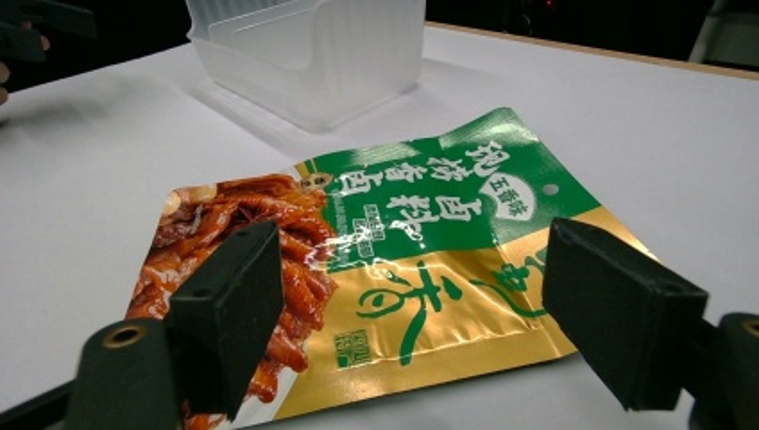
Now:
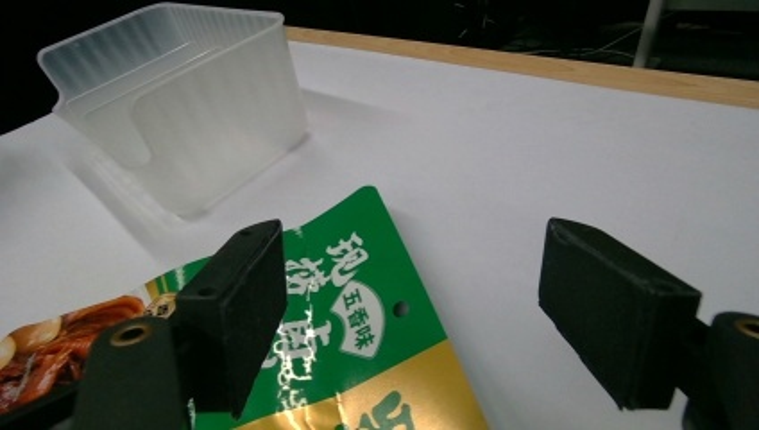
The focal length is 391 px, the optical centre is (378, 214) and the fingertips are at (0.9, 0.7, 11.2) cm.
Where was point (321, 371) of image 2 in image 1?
[480, 230]
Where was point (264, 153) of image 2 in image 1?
[385, 88]
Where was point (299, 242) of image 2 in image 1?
[438, 147]
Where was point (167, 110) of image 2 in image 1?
[334, 22]
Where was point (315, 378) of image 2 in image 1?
[477, 234]
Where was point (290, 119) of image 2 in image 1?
[411, 66]
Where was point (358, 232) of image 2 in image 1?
[497, 140]
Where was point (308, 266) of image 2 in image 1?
[449, 163]
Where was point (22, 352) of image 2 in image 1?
[186, 204]
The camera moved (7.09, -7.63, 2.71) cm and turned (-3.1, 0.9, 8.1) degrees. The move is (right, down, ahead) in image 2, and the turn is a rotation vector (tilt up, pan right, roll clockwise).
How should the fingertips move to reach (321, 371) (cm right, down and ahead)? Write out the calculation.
In image 1: (480, 230)
Lens distortion: small
Corrected for the turn = (480, 230) rotated by (3.1, -0.9, -8.1) degrees = (473, 195)
Parallax in y = 195 - 371 = -176 px
Pixels from centre = 195 - 214 = -19 px
Depth = (focal length * move down - pixels from centre * move ahead) / parallax = (391 * (-7.63) - (-19) * 2.71) / (-176) = (-2983.33 - (-51.49)) / (-176) = -2931.84 / (-176) = 16.7 cm
Right of the camera = (x - centre x) * depth / focal length = (321 - 378) * 16.7 / 391 = -2.4 cm
Down from the camera = (y - centre y) * depth / focal length = (371 - 214) * 16.7 / 391 = 6.7 cm
From the fingertips = (right, down, depth) - fingertips = (-2.4, 6.7, 16.7) - (0.9, 0.7, 11.2) = (-3.3, 6.0, 5.5) cm
Would the fingertips close on that exact spot? no
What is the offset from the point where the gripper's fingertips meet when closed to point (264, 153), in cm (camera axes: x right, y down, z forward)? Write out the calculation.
In image 1: (385, 88)
Lens distortion: small
Corrected for the turn = (385, 88) rotated by (3.1, -0.9, -8.1) degrees = (359, 65)
Parallax in x = 359 - 264 = 95 px
Pixels from centre = 359 - 378 = -19 px
Depth = (focal length * move right - pixels from centre * move ahead) / parallax = (391 * 7.09 - (-19) * 2.71) / 95 = (2772.19 - (-51.49)) / 95 = 2823.68 / 95 = 29.7 cm
Right of the camera ~ -8.8 cm
Down from the camera ~ -4.7 cm
From the fingertips = (right, down, depth) - fingertips = (-8.8, -4.7, 29.7) - (0.9, 0.7, 11.2) = (-9.7, -5.4, 18.5) cm
Would the fingertips close on that exact spot? no
